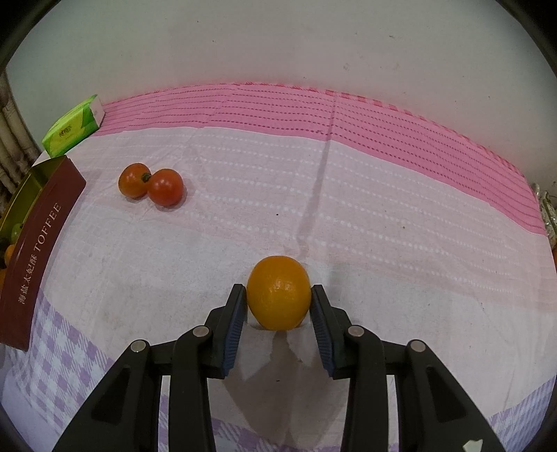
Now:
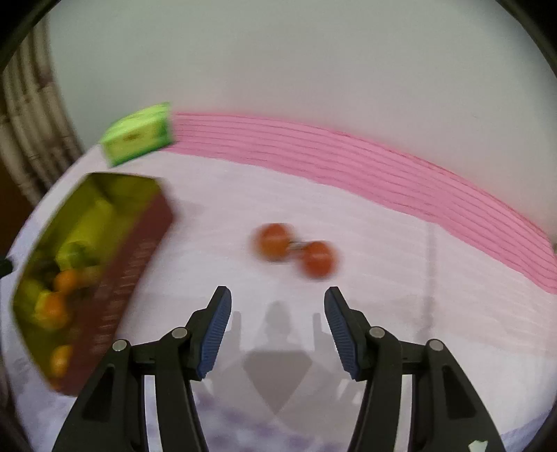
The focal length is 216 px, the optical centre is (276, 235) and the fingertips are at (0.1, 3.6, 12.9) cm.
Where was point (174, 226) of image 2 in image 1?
[83, 191]
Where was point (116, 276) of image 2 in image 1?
[34, 237]
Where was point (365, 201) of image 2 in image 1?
[245, 133]
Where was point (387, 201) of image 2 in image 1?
[275, 129]
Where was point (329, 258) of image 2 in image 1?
[165, 183]
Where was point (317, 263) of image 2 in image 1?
[158, 190]
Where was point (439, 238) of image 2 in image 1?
[334, 153]
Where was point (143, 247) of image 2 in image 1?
[53, 210]
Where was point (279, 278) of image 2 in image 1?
[140, 213]
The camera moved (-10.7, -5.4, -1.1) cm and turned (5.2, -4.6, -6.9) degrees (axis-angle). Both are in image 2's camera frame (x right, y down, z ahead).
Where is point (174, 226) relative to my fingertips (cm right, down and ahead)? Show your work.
Same point in image 1: (83, 191)
Lens distortion: too large to triangulate
Estimated depth ≈ 21.4 cm
Right of the camera ≈ -11.0 cm
Down from the camera ≈ -1.1 cm
Offset = (right, down, depth) - fingertips = (-11.0, -1.1, 21.4) - (0.1, 3.6, 12.9) = (-11.1, -4.7, 8.5) cm
Would the fingertips close on that exact spot? no
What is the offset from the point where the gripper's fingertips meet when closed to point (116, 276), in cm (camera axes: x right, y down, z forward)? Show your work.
Same point in image 1: (34, 237)
Lens distortion: too large to triangulate
Estimated depth ≈ 13.7 cm
Right of the camera ≈ -13.0 cm
Down from the camera ≈ 3.3 cm
Offset = (right, down, depth) - fingertips = (-13.0, 3.3, 13.7) - (0.1, 3.6, 12.9) = (-13.1, -0.3, 0.8) cm
Would the fingertips close on that exact spot? no
